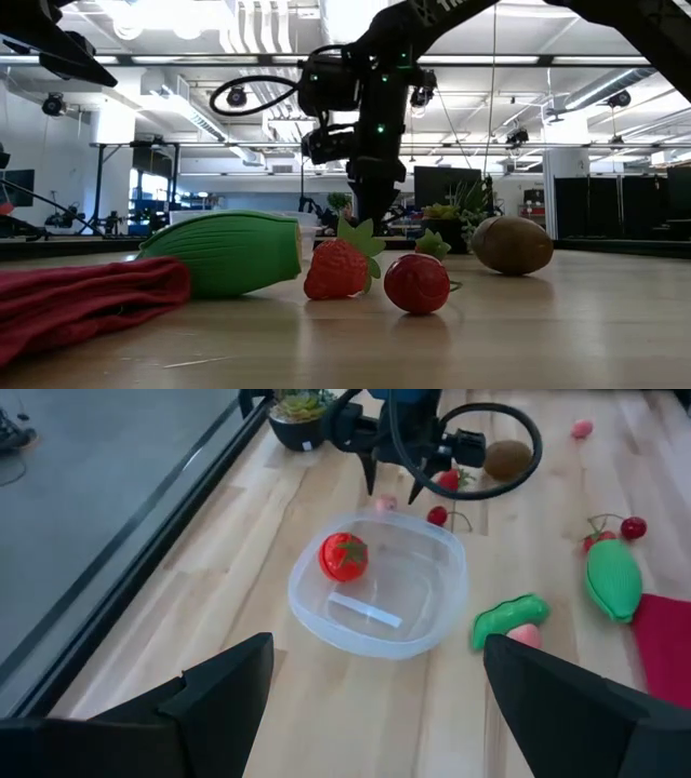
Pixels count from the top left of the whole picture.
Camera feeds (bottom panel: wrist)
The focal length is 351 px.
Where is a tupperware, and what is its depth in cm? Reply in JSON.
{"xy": [433, 605], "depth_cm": 38.3}
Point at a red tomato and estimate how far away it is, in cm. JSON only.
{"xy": [344, 558], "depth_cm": 37.2}
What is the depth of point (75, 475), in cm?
216.4
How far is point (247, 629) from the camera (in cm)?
38.2
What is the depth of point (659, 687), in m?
0.311
